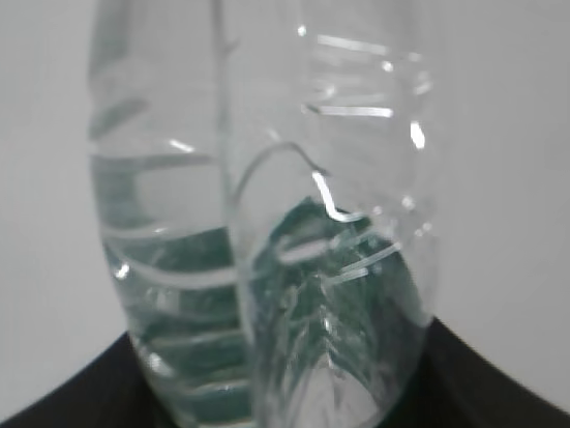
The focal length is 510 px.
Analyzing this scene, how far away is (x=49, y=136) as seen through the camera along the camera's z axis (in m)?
0.342

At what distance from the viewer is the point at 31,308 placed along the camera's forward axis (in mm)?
328

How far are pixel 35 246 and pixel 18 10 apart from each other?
147 mm

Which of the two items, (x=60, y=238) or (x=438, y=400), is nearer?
(x=438, y=400)

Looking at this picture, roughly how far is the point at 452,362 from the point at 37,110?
32.4cm

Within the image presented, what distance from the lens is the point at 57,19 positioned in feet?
1.151

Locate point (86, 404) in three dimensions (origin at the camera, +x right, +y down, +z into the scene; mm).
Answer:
(-28, 27, 74)

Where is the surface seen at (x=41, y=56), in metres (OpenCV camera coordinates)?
(-0.160, -0.104, 0.336)

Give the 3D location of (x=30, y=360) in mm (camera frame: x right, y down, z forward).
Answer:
(-161, 92, 328)

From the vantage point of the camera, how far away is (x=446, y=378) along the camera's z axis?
8.0cm

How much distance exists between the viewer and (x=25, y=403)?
0.324 meters

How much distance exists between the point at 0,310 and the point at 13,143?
0.100 meters

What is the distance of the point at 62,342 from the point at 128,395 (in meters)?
0.317

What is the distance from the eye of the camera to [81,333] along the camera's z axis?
378 mm

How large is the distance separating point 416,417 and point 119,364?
5.4 cm

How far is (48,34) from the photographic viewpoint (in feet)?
1.123

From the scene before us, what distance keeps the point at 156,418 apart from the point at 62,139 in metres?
0.307

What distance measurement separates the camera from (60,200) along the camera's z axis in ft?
1.156

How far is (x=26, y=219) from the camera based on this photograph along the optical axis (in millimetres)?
321
